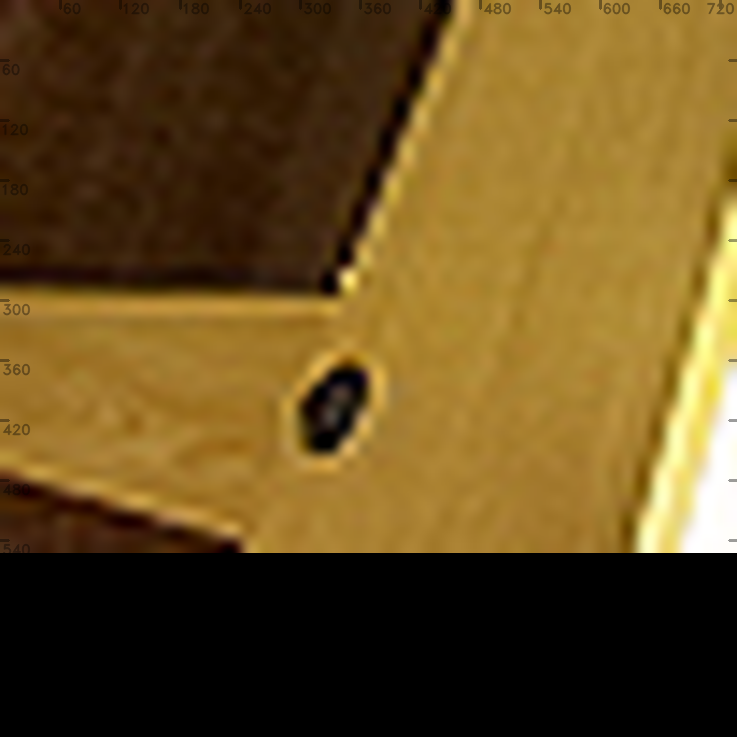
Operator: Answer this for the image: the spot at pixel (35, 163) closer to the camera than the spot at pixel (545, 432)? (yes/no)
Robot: No.
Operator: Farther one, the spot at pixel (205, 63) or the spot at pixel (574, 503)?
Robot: The spot at pixel (205, 63).
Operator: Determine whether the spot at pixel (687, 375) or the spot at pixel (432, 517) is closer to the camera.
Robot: The spot at pixel (687, 375).
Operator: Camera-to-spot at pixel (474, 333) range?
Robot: 30.8 centimeters.
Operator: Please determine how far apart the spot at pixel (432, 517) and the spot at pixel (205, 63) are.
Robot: 79.1 centimeters.
